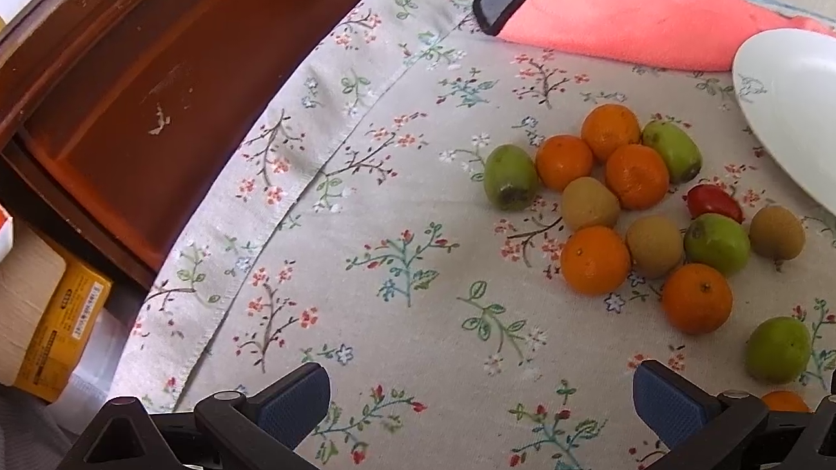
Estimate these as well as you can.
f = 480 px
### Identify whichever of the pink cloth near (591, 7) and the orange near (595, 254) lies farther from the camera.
The pink cloth

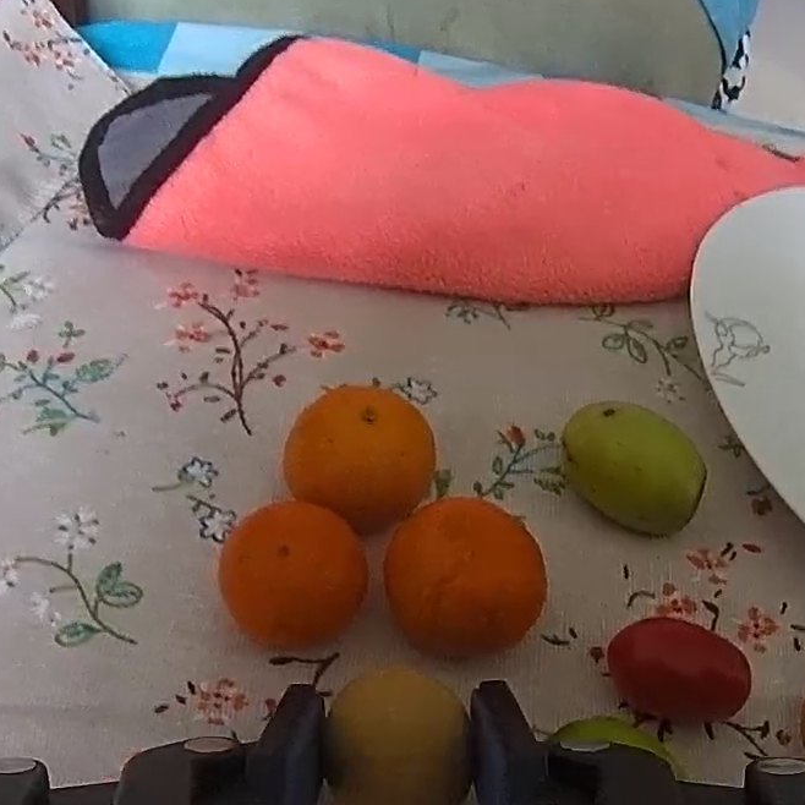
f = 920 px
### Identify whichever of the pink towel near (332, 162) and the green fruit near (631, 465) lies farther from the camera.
The pink towel

